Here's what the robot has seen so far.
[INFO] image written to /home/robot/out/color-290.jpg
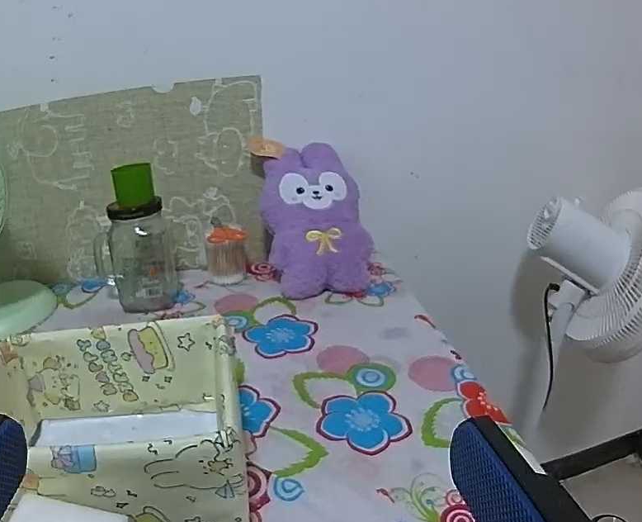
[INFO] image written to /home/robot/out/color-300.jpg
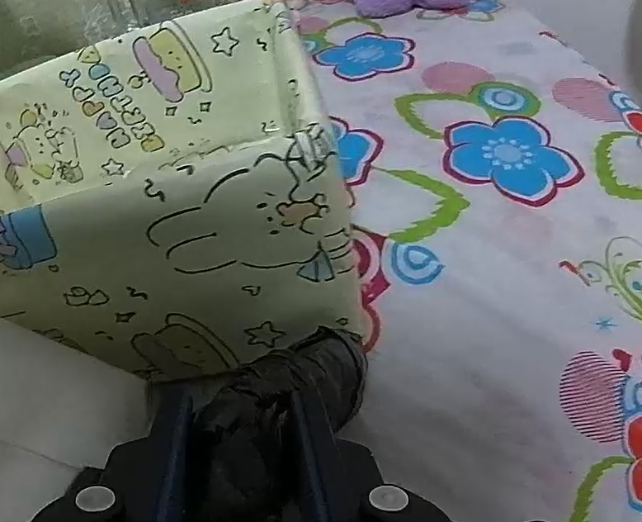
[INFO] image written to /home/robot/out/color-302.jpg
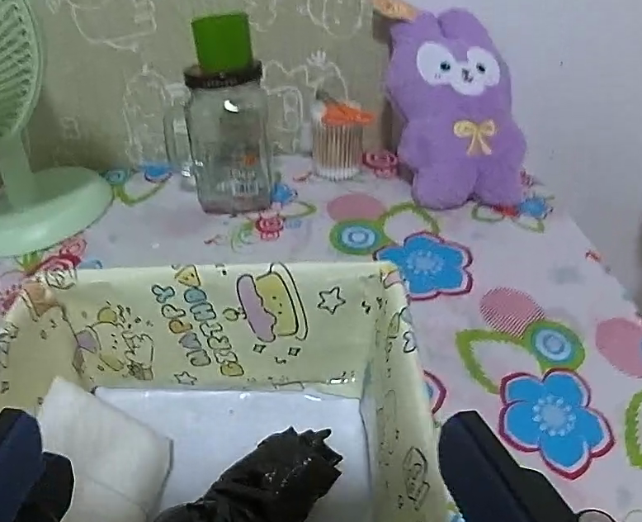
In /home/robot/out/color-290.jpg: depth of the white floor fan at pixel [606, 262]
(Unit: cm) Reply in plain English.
69.0 cm.
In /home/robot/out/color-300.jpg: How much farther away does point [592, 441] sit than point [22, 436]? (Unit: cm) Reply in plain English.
by 3.4 cm
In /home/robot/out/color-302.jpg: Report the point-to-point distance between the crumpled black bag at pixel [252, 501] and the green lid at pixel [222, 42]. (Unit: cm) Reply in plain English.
About 35.9 cm apart.
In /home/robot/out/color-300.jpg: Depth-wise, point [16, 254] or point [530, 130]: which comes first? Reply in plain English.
Point [16, 254] is in front.
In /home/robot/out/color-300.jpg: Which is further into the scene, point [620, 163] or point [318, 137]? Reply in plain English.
That's point [620, 163].
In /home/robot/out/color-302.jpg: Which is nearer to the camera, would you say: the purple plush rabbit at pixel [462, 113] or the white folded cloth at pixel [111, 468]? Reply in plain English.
It's the white folded cloth.
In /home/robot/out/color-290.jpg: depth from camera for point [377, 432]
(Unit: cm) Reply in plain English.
About 40.7 cm from the camera.
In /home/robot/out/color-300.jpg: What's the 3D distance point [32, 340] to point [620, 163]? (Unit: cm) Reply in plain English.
They're about 29.9 cm apart.
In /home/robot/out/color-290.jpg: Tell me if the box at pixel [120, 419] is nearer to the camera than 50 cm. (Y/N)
Y
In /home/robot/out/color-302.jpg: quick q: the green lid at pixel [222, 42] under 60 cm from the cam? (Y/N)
Y
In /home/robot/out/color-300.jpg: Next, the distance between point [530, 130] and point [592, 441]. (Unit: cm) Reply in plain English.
About 19.3 cm.
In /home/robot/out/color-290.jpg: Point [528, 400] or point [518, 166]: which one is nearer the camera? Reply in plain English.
Point [518, 166] is closest.
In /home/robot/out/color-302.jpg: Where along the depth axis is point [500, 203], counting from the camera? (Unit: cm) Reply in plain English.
Somewhere near 48.5 cm.
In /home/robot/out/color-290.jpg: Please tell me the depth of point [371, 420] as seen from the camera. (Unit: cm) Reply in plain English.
I'd say 42.1 cm.
